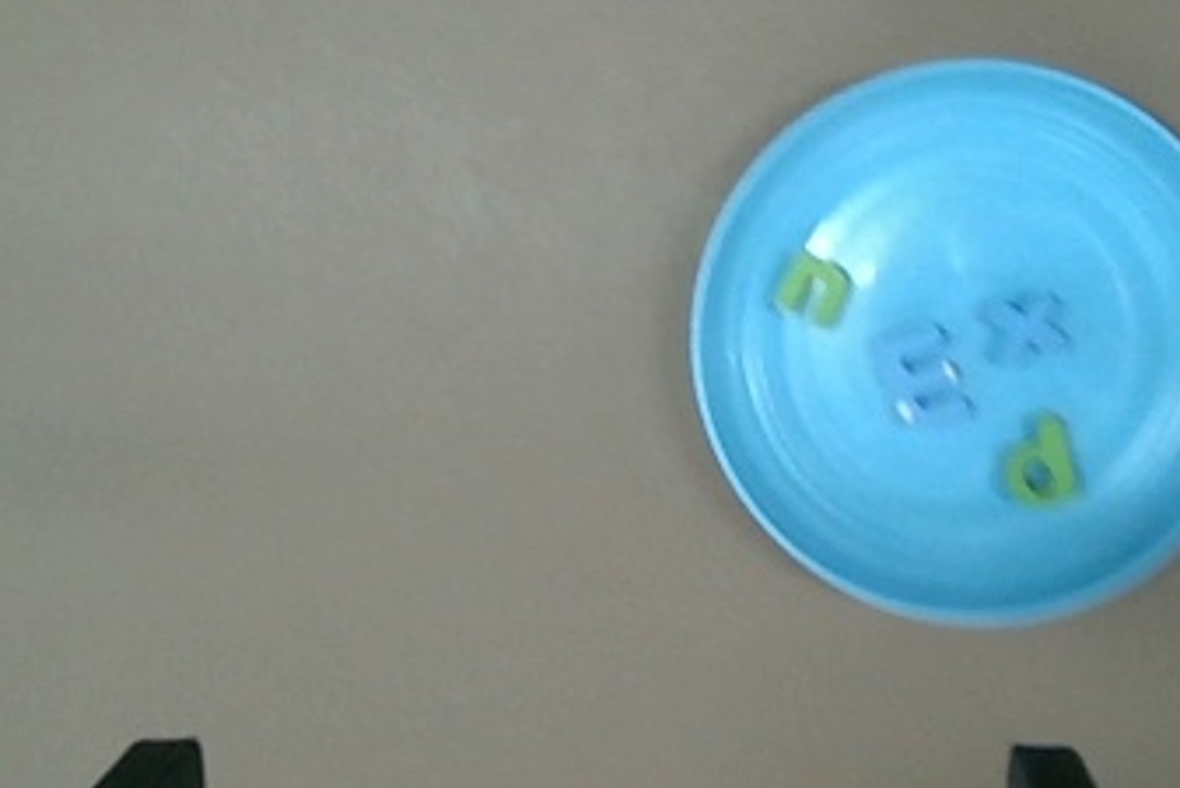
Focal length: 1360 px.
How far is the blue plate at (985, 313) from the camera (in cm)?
48.8
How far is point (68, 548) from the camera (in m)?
0.567
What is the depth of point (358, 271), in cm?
54.1
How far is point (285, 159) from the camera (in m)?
0.543
